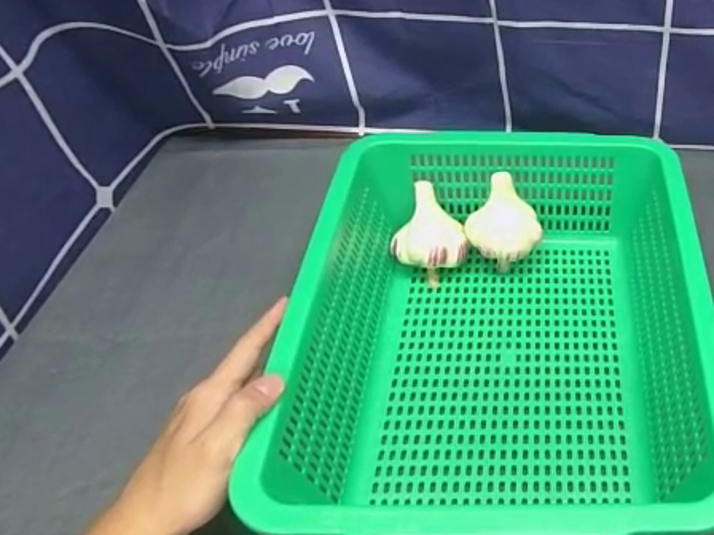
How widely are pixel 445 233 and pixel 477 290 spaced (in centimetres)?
6.0

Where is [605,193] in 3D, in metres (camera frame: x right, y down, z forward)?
(0.203, -0.068, 0.586)

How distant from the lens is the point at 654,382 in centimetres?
48.0

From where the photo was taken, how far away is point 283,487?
421mm

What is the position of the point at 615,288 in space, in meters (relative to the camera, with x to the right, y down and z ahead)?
(0.205, 0.021, 0.573)

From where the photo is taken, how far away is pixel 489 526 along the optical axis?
0.367 metres

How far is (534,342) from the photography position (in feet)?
1.830

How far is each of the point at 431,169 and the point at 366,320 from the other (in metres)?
0.147

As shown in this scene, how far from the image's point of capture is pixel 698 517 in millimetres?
349

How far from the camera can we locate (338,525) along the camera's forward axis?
0.385 metres

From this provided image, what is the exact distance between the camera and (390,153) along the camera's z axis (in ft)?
1.980

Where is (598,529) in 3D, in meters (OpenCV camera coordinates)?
(0.116, 0.143, 0.353)

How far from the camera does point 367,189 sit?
594 mm

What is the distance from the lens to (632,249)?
0.565m

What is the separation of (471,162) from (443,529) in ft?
1.085

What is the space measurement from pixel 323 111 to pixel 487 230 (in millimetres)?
272
